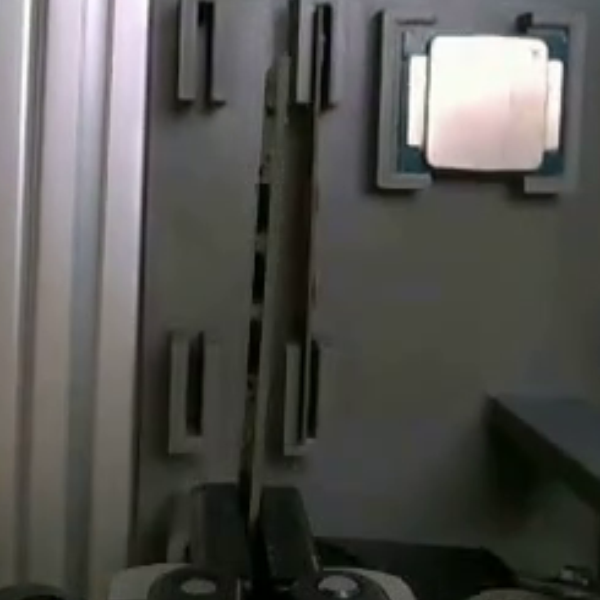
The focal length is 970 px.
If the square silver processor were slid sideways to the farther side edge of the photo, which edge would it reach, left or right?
Left.
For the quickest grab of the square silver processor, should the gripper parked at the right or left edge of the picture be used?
Right.
